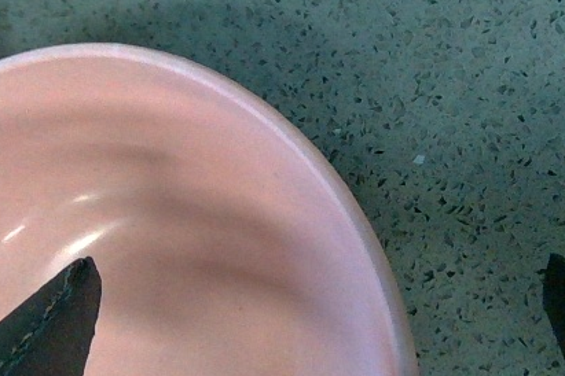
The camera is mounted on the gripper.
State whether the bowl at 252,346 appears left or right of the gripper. left
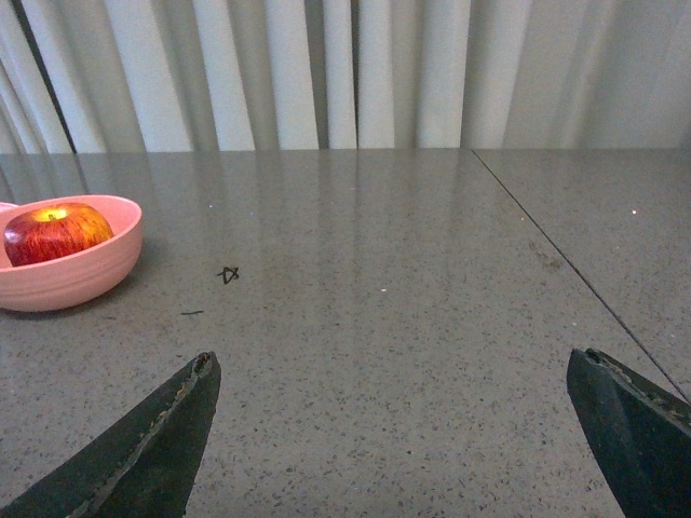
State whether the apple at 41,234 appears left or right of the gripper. left
